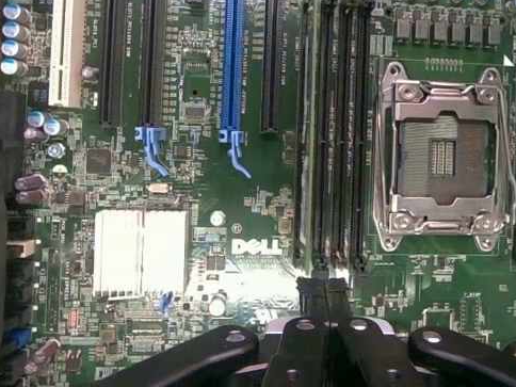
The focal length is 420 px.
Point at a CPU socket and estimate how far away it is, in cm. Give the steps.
Location: (445, 155)
Opposite edges: (445, 82), (445, 234)
Size in the image = 234 - 82 = 152 px
Physical size: about 8.4 cm
Depth = focal length * physical size / size in the image = 420 * 8.4 / 152 = 23.2 cm
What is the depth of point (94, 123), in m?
0.219
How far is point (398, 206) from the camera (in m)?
0.229
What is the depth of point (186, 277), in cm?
21.8
